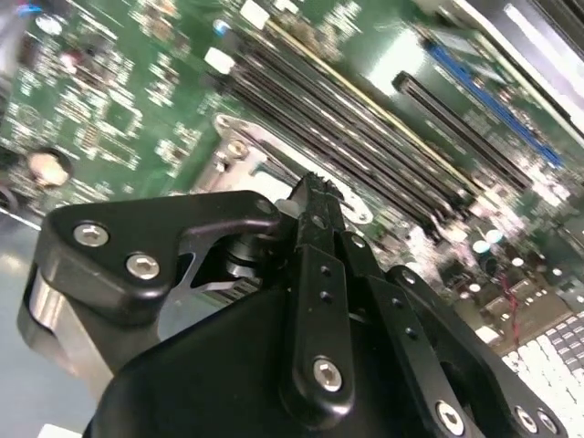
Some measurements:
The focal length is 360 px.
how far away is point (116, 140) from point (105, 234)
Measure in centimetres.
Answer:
roughly 14.0 centimetres
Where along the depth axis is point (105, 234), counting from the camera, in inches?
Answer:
roughly 2.8 inches
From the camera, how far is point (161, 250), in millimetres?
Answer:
roughly 75 millimetres
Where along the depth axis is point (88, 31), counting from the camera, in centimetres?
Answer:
roughly 16.4 centimetres
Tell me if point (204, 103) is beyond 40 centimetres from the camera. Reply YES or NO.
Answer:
NO
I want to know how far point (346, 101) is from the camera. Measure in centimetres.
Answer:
roughly 17.3 centimetres
